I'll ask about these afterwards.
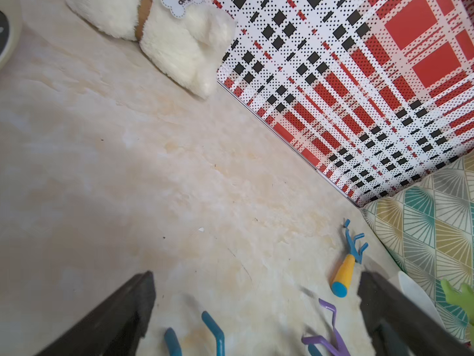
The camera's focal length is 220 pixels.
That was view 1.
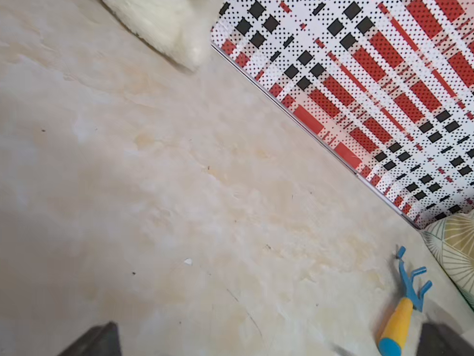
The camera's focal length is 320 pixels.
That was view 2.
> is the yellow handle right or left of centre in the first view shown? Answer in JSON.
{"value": "right"}
